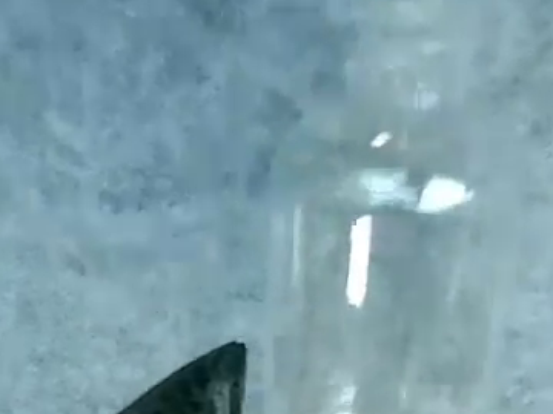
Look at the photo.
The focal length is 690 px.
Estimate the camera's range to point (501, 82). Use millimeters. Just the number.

122

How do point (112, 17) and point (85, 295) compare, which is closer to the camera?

point (112, 17)

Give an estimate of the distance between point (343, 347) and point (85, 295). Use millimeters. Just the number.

55

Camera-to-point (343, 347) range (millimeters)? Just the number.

146

